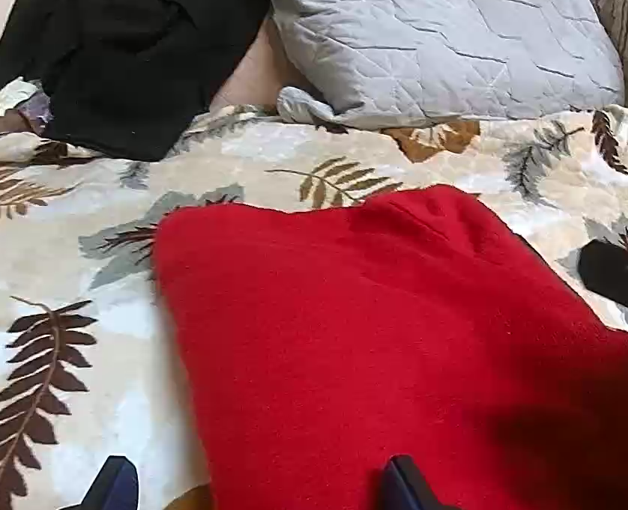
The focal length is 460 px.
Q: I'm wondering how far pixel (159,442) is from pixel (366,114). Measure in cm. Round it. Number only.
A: 39
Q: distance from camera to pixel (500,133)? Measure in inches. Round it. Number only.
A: 19
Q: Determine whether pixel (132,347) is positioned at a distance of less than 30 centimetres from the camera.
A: yep
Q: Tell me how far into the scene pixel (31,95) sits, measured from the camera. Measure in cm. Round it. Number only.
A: 56
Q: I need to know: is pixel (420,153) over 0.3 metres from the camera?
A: yep
